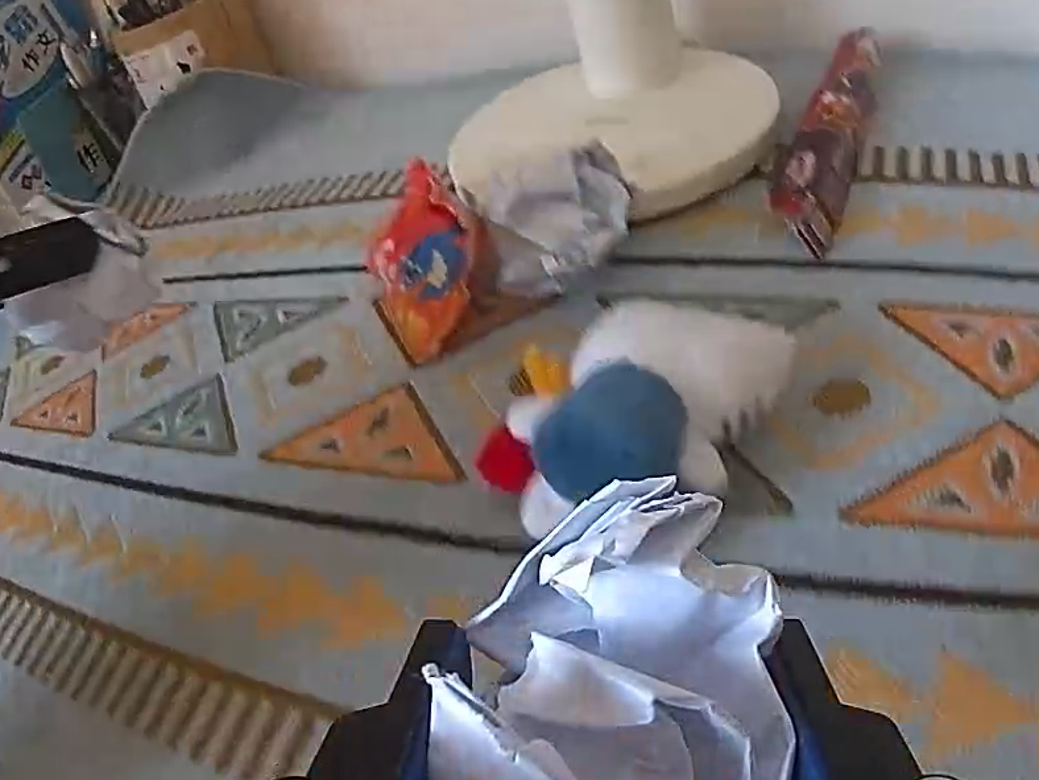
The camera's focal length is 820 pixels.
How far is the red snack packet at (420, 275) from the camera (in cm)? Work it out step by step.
True size ≈ 5.6 cm
Edge pixels: (394, 334), (457, 197)
Size in pixels = sqrt((457 - 394)^2 + (334 - 197)^2) = 151 px
Depth = focal length * true size / size in pixels = 820 * 5.6 / 151 = 30.4 cm
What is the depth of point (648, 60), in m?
0.356
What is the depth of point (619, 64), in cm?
35.8
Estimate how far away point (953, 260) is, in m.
0.266
